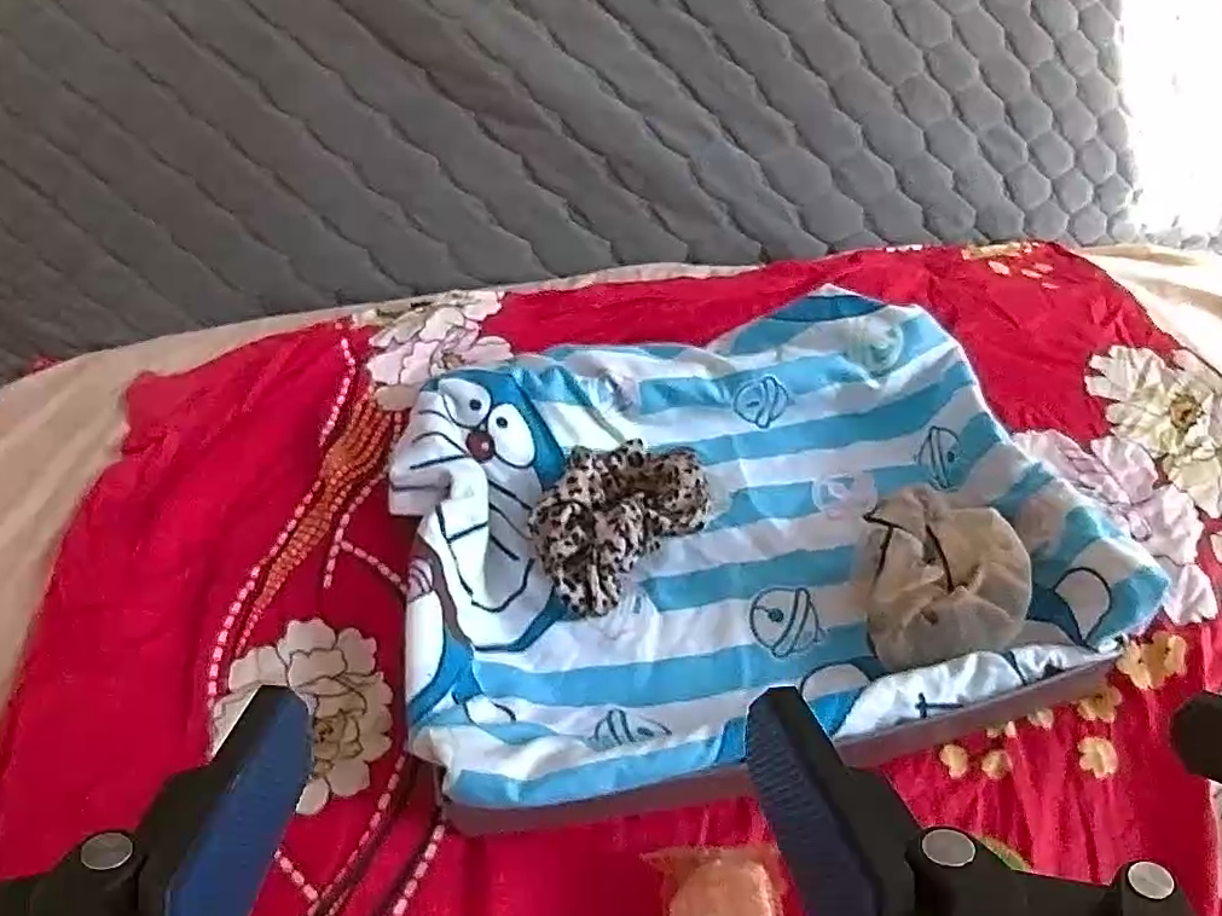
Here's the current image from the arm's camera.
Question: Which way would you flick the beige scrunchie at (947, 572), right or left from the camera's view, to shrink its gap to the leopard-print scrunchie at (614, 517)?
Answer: left

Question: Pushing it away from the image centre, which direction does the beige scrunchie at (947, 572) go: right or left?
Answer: right

